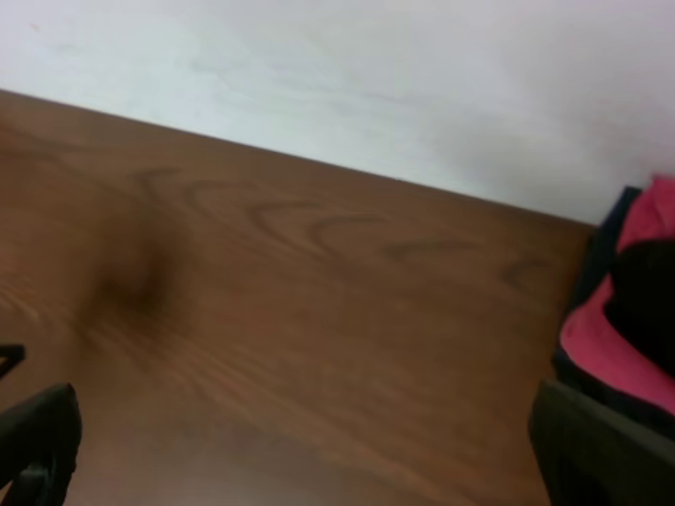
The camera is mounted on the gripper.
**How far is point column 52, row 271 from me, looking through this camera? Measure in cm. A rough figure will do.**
62 centimeters.

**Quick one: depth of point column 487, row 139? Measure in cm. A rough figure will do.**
50 centimeters.

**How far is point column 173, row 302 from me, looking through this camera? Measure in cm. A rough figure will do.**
58 centimeters.

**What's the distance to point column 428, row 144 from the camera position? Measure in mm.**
541 millimeters.

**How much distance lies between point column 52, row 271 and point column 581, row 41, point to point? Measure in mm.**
678 millimeters.

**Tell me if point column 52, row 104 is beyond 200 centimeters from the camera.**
No.

